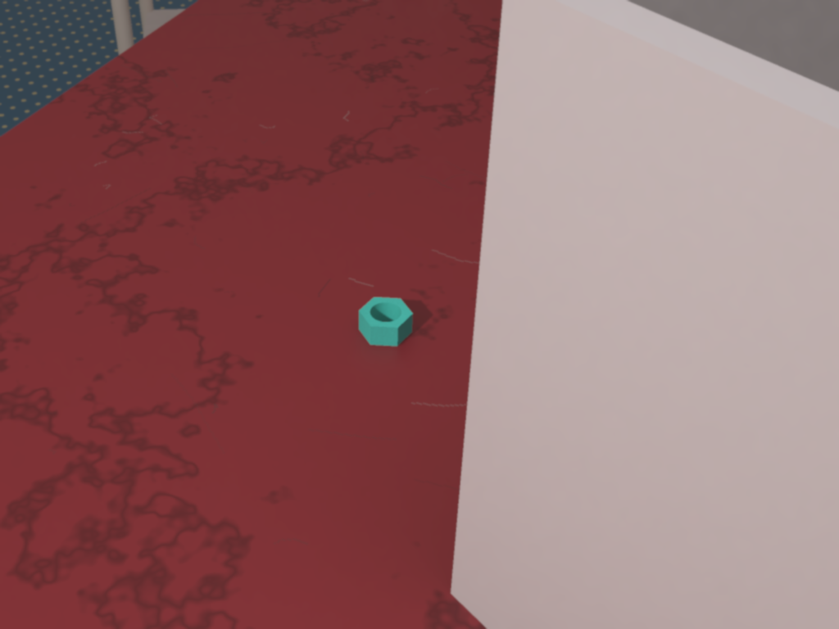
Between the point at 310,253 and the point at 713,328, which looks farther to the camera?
the point at 310,253

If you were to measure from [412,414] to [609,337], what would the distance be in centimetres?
15.2

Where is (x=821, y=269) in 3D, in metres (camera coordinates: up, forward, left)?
(0.007, 0.159, -0.059)

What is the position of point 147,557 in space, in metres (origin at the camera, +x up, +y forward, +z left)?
(-0.067, 0.298, 0.075)

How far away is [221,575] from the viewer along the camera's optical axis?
294 mm

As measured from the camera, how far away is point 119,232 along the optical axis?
0.418 m

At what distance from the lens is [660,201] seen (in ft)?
0.585

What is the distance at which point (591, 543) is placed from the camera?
232 millimetres

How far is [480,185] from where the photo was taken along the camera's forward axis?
454mm

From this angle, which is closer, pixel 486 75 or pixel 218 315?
pixel 218 315

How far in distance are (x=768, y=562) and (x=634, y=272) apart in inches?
2.23

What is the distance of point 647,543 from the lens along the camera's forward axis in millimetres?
217

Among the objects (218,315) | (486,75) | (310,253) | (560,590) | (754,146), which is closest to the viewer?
(754,146)

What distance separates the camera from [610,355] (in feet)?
0.666

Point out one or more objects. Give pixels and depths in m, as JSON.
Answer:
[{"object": "nut", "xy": [385, 321], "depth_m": 0.382}]

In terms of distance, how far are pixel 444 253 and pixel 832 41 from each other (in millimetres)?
186

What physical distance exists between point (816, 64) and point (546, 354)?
103 mm

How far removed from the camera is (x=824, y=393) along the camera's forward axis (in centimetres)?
16.8
